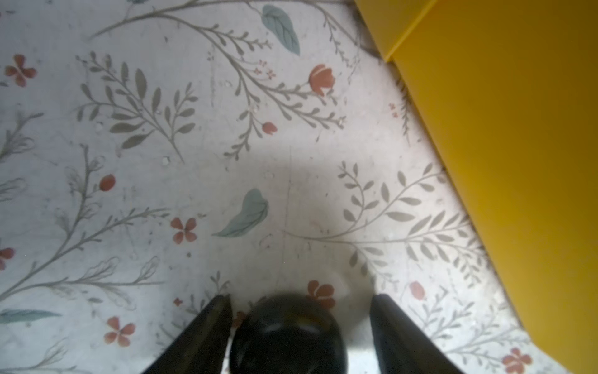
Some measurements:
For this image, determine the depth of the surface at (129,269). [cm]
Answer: about 9.5cm
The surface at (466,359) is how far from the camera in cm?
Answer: about 10.2cm
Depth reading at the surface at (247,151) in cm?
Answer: about 9.3cm
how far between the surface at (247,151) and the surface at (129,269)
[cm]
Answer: about 7.3cm
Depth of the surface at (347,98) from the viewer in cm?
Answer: about 9.3cm
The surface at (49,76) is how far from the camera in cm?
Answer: about 8.9cm
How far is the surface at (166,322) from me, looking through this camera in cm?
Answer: about 9.7cm
